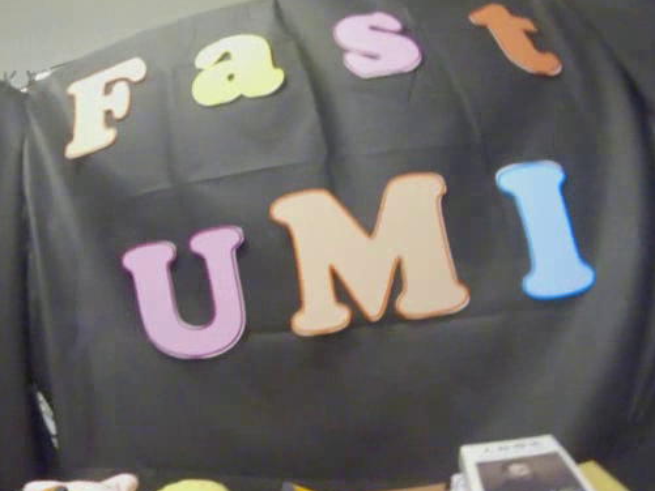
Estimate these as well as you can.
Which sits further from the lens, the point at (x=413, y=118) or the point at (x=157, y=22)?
the point at (x=157, y=22)
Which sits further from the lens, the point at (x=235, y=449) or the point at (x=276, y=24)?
the point at (x=276, y=24)
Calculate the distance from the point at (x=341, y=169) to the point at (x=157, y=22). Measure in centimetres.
89.4 cm
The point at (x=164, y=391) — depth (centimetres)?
89.9 cm
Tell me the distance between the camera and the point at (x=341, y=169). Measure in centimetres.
93.6 cm
